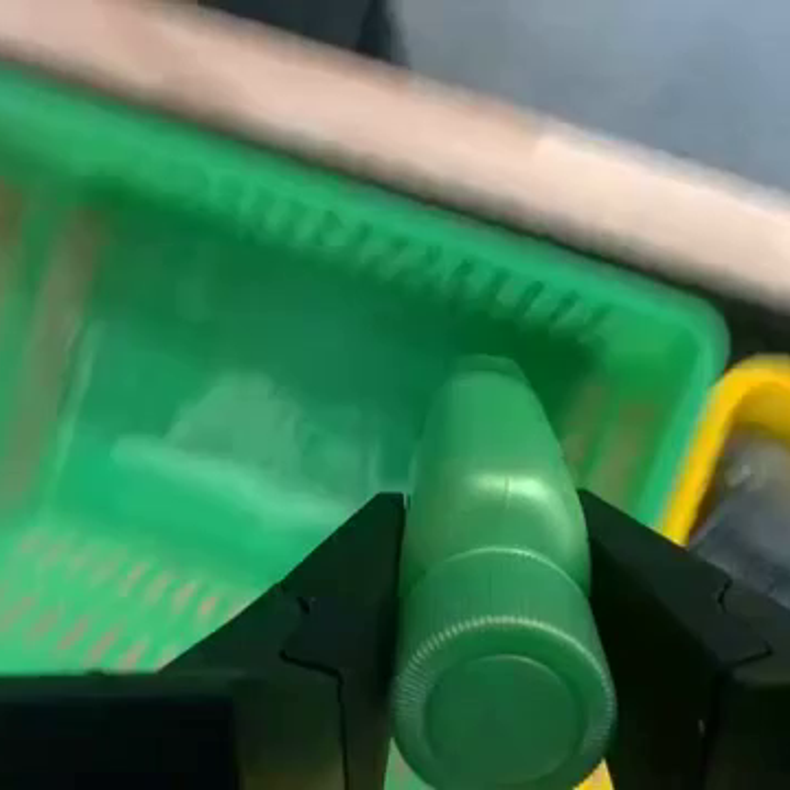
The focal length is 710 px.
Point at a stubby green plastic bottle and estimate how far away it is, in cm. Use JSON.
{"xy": [503, 683], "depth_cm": 6.7}
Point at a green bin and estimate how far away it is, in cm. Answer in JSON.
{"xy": [176, 317], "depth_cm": 18.4}
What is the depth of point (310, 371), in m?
0.183
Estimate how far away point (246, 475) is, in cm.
18.8
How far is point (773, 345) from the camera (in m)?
0.174
